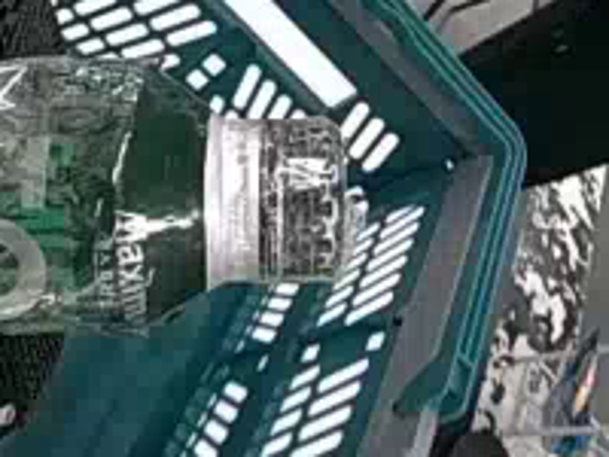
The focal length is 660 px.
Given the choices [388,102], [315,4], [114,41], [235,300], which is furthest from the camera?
[235,300]

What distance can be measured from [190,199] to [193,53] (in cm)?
30.4

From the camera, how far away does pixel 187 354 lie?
484 millimetres

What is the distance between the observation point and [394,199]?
0.430m

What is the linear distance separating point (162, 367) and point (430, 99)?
0.261 meters

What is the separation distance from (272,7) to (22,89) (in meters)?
0.277

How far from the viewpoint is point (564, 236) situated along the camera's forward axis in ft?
8.232

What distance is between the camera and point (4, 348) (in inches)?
5.99

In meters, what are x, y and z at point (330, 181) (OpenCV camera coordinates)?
(0.006, -0.011, 0.149)

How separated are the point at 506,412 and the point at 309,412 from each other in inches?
71.81

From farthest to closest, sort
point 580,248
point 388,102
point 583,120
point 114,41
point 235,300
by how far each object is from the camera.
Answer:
point 580,248 > point 583,120 > point 235,300 > point 114,41 > point 388,102

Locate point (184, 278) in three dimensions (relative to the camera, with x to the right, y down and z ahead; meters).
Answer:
(-0.026, 0.011, 0.143)

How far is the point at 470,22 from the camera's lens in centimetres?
244.0

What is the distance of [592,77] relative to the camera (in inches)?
48.92

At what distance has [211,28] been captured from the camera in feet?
1.308

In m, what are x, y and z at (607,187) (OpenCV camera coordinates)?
(1.310, -0.181, 2.845)

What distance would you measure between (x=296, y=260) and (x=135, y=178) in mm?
41

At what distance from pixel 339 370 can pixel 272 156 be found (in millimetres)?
229

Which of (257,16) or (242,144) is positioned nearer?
(242,144)

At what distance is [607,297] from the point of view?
2.579 meters

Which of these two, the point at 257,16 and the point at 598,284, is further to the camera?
the point at 598,284

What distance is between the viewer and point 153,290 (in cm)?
14.0

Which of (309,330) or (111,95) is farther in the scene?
(309,330)
